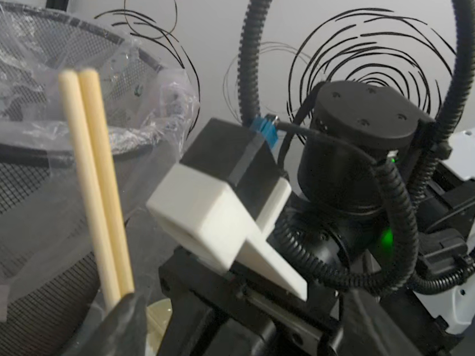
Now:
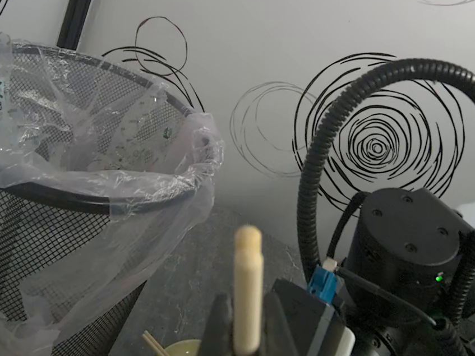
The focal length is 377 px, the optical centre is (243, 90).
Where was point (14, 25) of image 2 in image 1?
out of view
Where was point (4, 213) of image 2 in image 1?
out of view
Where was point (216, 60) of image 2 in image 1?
[206, 21]
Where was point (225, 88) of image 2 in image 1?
[217, 50]
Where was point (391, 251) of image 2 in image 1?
moved
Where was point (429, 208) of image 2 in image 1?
moved
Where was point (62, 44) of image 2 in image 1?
[50, 8]
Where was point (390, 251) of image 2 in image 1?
moved
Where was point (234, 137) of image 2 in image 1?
[227, 100]
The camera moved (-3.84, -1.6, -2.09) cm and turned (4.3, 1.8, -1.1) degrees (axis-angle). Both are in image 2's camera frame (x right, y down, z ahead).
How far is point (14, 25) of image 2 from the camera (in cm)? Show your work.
In image 1: out of view, so can't triangulate
Depth ≈ 68.6 cm
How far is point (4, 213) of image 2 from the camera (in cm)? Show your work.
In image 1: out of view, so can't triangulate
Depth ≈ 23.2 cm
